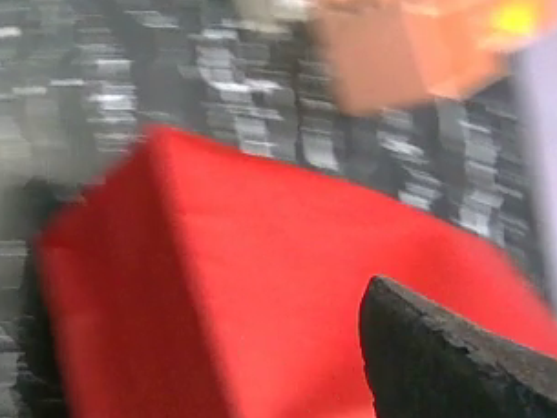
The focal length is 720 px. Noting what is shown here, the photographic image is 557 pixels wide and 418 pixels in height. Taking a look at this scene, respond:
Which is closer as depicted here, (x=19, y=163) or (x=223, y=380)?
(x=223, y=380)

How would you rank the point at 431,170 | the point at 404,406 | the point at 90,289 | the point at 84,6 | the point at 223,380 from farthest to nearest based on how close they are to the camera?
the point at 431,170 > the point at 84,6 > the point at 90,289 > the point at 223,380 > the point at 404,406

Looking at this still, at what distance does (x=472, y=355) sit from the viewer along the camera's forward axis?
10.2cm

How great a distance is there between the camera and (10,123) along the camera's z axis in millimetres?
383

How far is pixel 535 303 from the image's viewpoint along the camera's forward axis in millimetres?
404

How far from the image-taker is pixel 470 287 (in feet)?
1.293

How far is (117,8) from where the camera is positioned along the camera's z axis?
442mm

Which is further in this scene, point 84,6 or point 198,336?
point 84,6

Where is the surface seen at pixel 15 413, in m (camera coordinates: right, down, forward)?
(-0.143, 0.112, 0.375)

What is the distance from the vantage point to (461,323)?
0.377 feet

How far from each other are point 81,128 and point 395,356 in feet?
1.071

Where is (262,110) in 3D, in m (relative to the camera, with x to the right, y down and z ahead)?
(-0.013, -0.072, 0.529)

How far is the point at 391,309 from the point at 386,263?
23.9 cm

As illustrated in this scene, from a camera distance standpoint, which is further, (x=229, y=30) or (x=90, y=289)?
(x=229, y=30)

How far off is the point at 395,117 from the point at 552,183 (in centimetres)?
30.0

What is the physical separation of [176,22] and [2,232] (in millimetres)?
190

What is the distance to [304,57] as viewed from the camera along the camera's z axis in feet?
1.859

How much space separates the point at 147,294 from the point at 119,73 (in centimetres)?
17.0

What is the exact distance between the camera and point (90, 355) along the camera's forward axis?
1.168 feet

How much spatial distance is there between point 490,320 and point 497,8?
1.157 ft

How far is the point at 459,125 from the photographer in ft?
2.369

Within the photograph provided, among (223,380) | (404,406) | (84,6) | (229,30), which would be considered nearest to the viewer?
(404,406)

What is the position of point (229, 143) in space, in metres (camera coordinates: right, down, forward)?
(-0.035, -0.046, 0.504)
